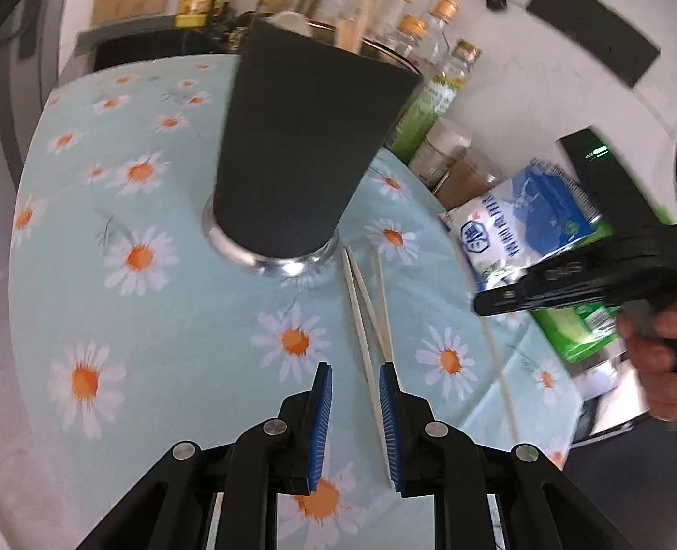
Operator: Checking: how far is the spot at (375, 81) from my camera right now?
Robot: Approx. 11.9 centimetres.
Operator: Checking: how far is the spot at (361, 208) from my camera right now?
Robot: Approx. 30.7 centimetres.
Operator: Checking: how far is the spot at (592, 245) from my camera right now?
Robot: Approx. 10.9 centimetres.
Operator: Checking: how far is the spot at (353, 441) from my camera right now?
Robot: Approx. 17.1 centimetres.
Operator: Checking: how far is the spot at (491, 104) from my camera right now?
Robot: Approx. 32.4 centimetres.
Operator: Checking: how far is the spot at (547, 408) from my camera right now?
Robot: Approx. 24.5 centimetres.
